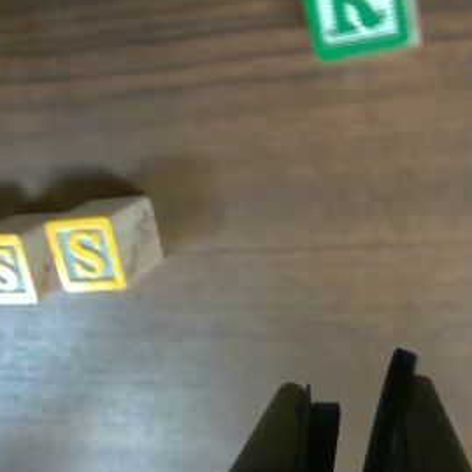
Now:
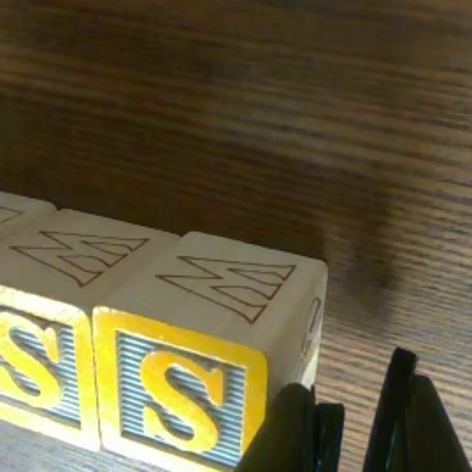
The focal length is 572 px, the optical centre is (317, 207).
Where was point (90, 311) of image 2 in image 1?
[0, 236]
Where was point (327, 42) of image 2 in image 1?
[71, 115]
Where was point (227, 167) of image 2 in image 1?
[55, 176]
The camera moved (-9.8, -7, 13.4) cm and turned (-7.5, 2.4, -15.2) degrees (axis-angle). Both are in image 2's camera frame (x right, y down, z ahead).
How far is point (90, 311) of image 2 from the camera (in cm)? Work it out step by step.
In image 1: (0, 236)
Lens distortion: small
Without the rotation = (0, 236) rotated by (7.5, -2.4, 15.2) degrees = (-22, 71)
Shift in y = 71 - 311 = -240 px
Pixels from centre = 71 - 207 = -136 px
Depth = (focal length * move down - pixels from centre * move ahead) / shift = (572 * (-7) - (-136) * 13.4) / (-240) = (-4004 - (-1822.4)) / (-240) = -2181.6 / (-240) = 9.1 cm
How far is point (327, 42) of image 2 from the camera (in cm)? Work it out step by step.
In image 1: (71, 115)
Lens distortion: small
Without the rotation = (71, 115) rotated by (7.5, -2.4, 15.2) degrees = (77, -35)
Shift in x = 77 - 327 = -250 px
Pixels from centre = 77 - 317 = -240 px
Depth = (focal length * move right - pixels from centre * move ahead) / shift = (572 * (-9.8) - (-240) * 13.4) / (-250) = (-5605.6 - (-3216)) / (-250) = -2389.6 / (-250) = 9.6 cm
